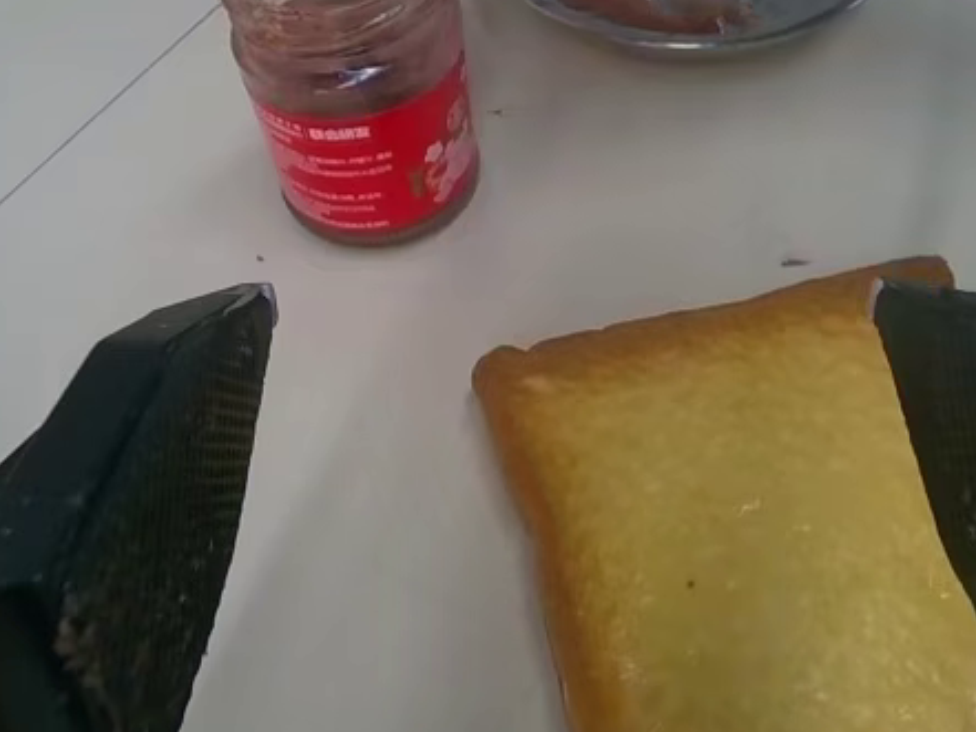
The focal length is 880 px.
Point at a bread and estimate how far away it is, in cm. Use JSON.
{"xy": [755, 598], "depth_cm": 15.9}
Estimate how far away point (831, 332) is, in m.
0.192
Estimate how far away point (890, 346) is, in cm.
9.8
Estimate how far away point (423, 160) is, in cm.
22.6
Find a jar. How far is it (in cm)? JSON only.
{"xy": [352, 74], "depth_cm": 20.1}
